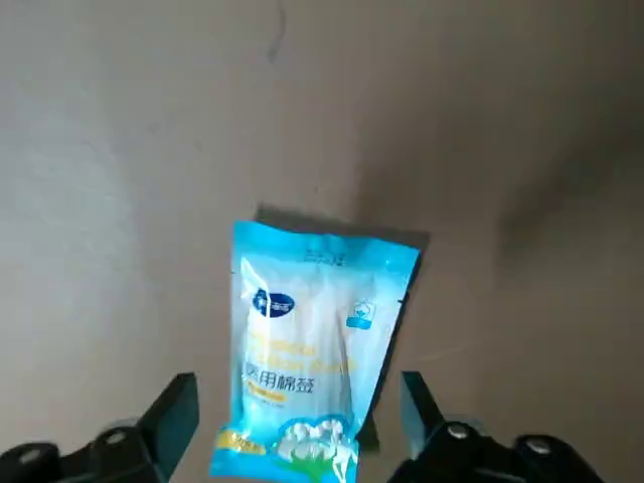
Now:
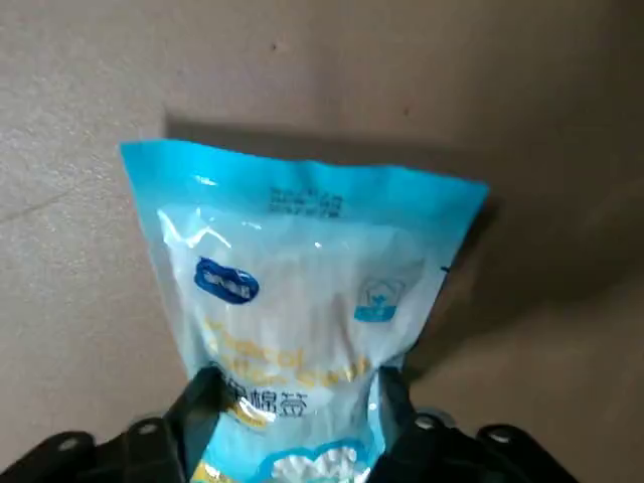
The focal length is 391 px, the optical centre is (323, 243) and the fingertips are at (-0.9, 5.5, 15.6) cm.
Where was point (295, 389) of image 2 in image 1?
[307, 375]
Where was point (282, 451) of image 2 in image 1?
[294, 419]
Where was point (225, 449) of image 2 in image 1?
[253, 420]
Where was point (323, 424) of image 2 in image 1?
[323, 400]
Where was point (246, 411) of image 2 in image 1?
[273, 390]
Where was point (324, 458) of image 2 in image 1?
[320, 427]
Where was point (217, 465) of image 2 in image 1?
[244, 432]
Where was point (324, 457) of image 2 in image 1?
[320, 426]
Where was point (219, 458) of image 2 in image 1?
[247, 426]
